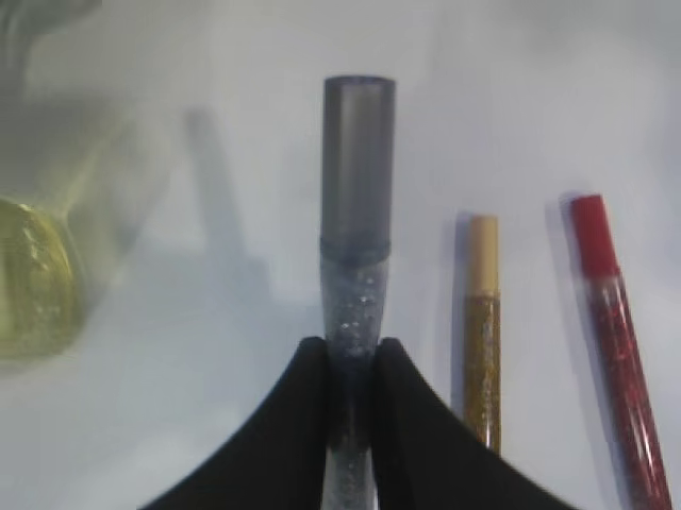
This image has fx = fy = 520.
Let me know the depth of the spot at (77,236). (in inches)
8.0
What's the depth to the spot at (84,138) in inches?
8.1
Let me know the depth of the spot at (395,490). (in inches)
3.3
